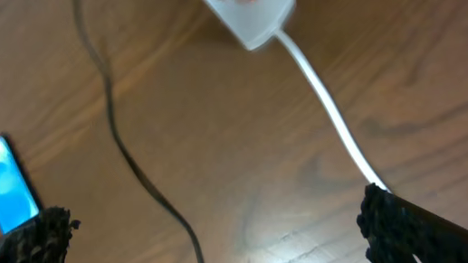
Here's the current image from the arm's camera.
How far ahead of the fingertips is the phone, measured along the gripper's pointing direction?
=> 22.7 centimetres forward.
Horizontal alignment with the phone requires moving which way, left or right?
=> Pretty sure it's left.
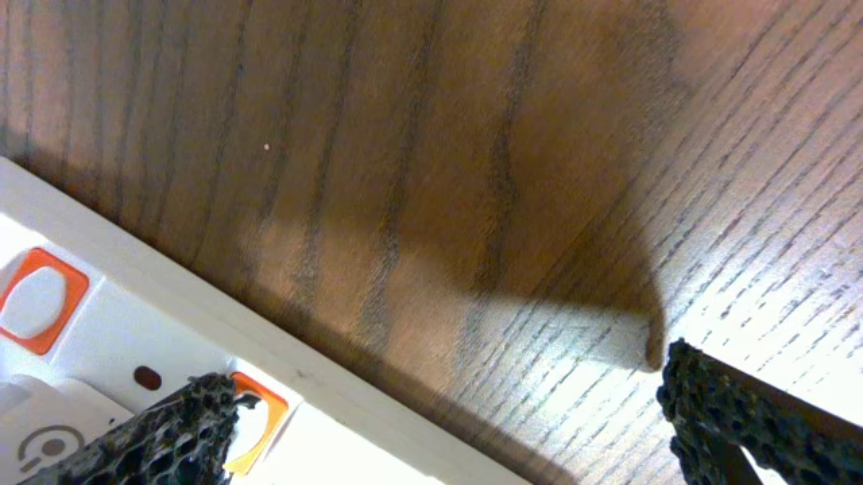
How far ahead of the fingertips is the orange switch located at (x=43, y=270), measured along the gripper's pointing direction?
=> 1.7 centimetres forward.
Horizontal alignment with the orange switch located at (x=43, y=270) requires moving which way, left or right?
=> Pretty sure it's left.
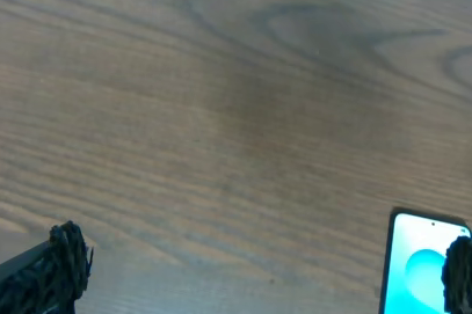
How far ahead of the fingertips is the phone, measured along the gripper's pointing direction?
=> 19.3 centimetres forward.
Horizontal alignment with the phone requires moving which way, left or right?
=> Pretty sure it's right.
